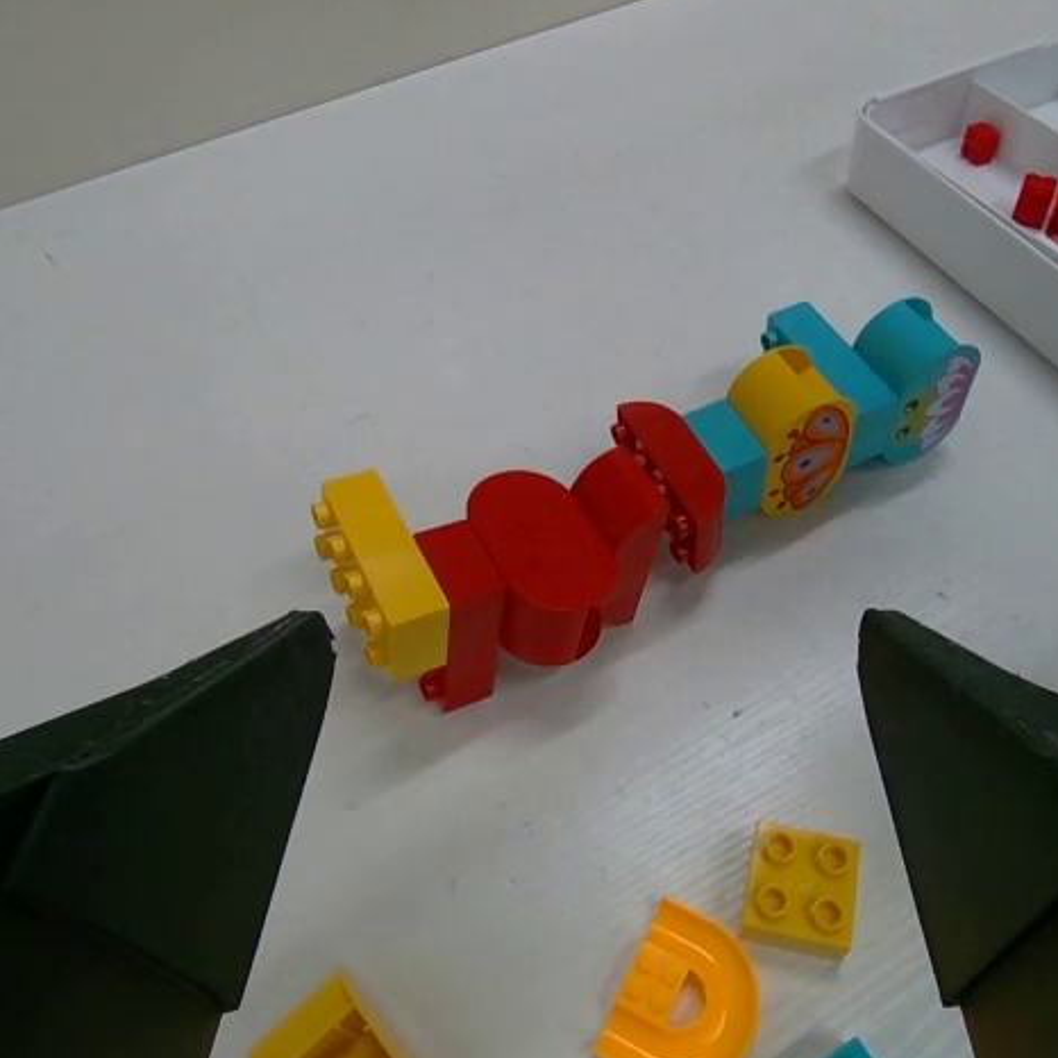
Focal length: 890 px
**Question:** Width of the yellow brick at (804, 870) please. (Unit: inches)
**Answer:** 1.3 in.

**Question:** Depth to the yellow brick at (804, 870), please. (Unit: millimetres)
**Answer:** 264 mm.

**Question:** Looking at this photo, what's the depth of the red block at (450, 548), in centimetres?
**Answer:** 28.2 cm.

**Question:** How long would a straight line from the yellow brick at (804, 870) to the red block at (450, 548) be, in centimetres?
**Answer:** 14.6 cm.

